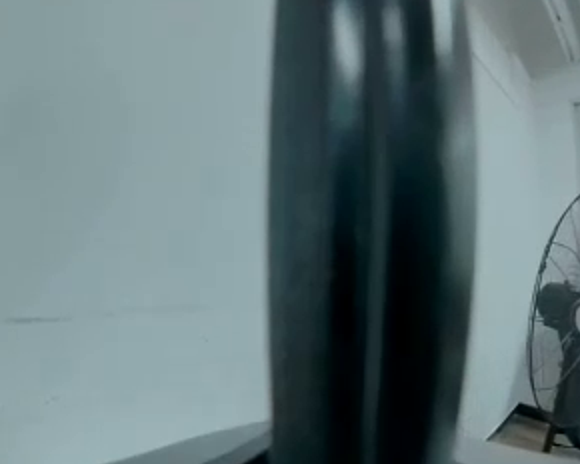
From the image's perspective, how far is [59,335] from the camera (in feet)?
1.306

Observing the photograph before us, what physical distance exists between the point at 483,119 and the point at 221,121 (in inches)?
50.75

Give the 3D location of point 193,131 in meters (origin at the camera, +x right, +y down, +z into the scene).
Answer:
(-0.176, -0.183, 0.534)

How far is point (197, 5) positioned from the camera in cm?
53.2

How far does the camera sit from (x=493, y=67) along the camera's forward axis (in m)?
1.388

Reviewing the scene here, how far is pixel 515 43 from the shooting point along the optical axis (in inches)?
66.72

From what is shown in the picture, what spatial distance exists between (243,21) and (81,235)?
522mm

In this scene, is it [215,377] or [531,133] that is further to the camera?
[531,133]

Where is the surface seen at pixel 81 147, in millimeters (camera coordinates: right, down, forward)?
(-328, -137, 432)

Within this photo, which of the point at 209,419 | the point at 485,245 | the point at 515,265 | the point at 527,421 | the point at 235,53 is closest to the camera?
the point at 209,419

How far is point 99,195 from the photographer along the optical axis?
447mm

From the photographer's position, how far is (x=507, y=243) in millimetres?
1373

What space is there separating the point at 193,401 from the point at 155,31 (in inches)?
26.68

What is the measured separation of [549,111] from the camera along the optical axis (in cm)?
180.7

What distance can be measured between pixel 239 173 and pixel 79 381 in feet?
1.494

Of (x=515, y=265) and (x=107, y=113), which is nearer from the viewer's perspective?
(x=107, y=113)

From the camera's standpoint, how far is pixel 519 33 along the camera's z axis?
1.612m

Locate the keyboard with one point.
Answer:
(361, 151)
